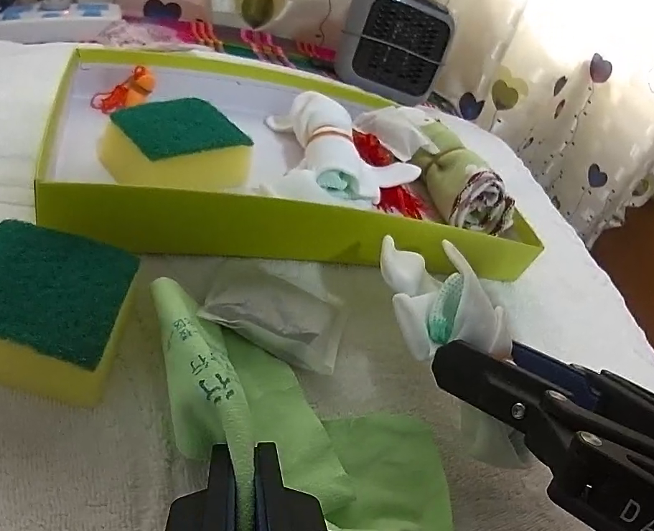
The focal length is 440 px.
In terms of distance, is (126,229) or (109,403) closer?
(109,403)

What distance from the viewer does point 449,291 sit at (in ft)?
0.524

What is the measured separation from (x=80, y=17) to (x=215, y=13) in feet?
0.621

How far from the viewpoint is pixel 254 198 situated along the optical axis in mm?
164

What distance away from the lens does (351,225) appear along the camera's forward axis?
0.193 m

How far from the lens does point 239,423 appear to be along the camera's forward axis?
106 mm

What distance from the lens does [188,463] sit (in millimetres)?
121

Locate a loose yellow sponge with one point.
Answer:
(39, 315)

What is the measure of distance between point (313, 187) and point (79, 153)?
0.119m

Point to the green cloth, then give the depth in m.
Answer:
[355,466], 0.143 m

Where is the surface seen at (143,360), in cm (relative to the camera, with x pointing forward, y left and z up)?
(13.9, 6.2, -3.2)

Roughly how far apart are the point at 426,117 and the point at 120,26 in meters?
0.278

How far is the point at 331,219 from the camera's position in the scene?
0.612ft

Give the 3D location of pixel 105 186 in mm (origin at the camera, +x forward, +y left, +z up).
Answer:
(137, 74, 30)

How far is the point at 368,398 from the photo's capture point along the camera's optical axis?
17.0cm

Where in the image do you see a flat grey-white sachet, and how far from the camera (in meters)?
(276, 315), 0.165 meters

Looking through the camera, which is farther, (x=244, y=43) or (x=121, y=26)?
(x=244, y=43)

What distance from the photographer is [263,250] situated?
0.188 metres

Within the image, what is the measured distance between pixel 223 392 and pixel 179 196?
0.076 m

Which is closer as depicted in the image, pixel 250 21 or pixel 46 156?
pixel 46 156
